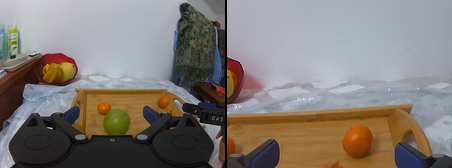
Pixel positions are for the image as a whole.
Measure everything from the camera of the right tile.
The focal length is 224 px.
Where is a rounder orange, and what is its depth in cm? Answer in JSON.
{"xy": [358, 140], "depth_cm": 26.7}
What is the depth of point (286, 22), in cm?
62.5
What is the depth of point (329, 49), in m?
0.646
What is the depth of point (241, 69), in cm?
59.1
